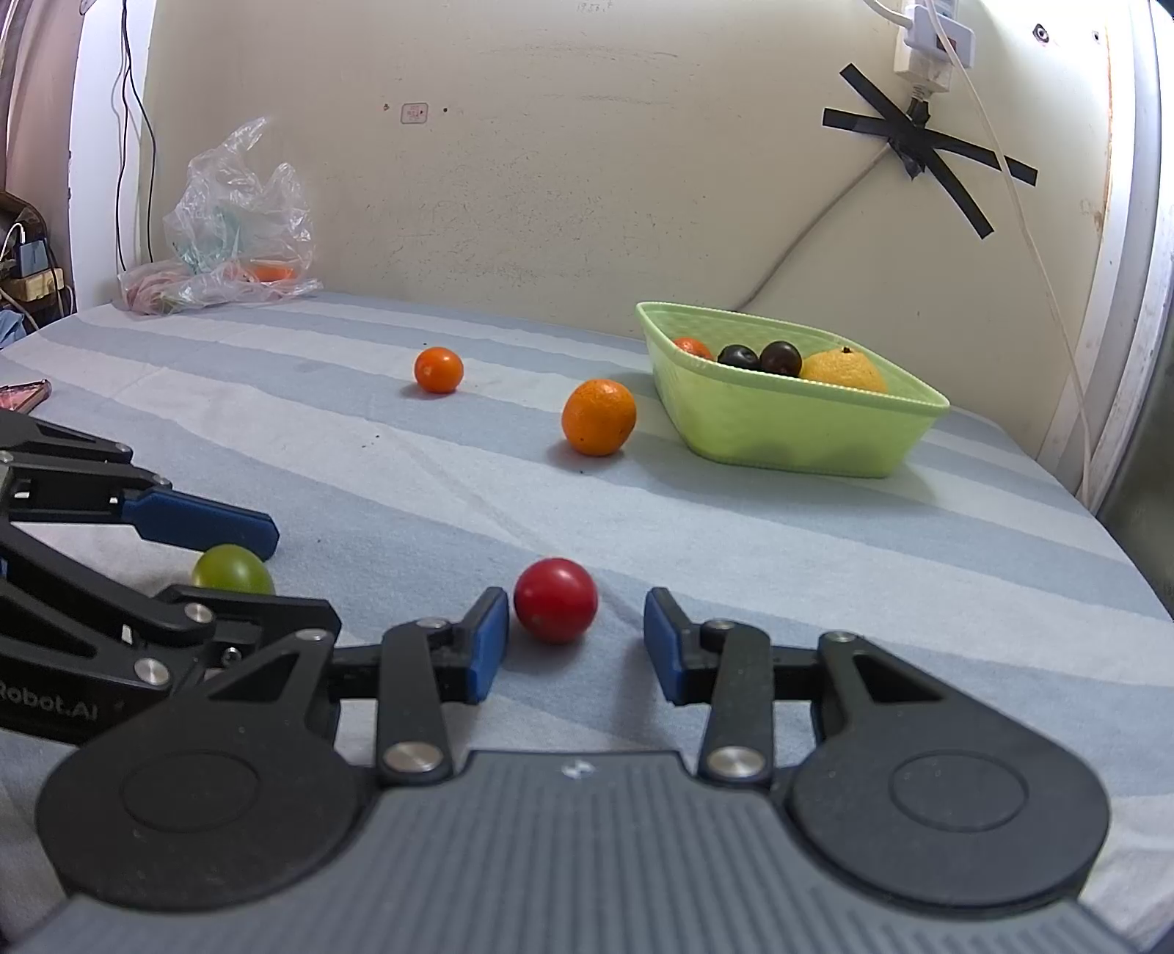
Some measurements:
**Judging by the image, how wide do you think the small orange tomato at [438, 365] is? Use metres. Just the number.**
0.029

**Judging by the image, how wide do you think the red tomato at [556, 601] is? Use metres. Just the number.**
0.024

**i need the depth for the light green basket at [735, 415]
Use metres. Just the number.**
0.249

